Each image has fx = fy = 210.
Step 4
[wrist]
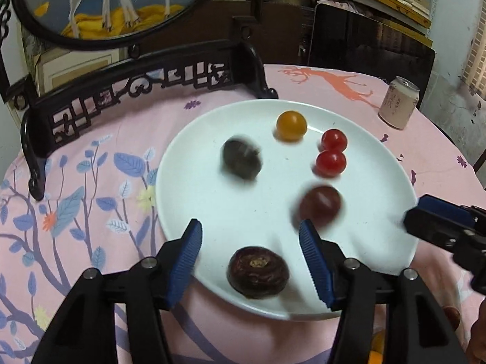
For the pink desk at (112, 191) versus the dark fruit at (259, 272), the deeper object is the pink desk.
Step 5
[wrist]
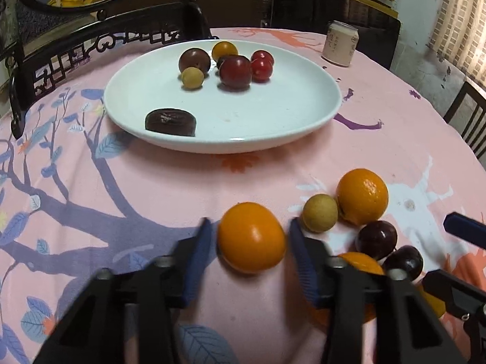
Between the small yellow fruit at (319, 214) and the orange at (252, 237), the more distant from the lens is the small yellow fruit.
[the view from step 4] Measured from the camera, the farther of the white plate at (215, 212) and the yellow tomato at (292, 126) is the yellow tomato.
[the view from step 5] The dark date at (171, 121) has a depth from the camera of 14.0 centimeters.
